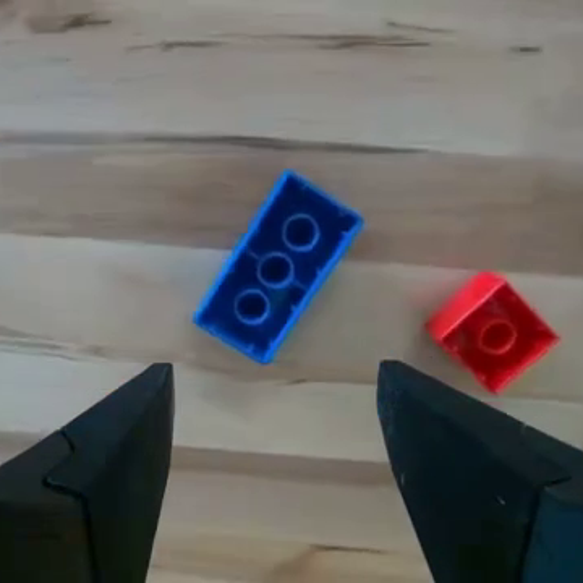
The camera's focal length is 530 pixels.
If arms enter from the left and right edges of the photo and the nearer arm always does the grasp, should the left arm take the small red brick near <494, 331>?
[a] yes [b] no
[b] no
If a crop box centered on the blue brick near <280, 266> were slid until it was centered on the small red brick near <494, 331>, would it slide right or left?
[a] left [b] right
[b] right
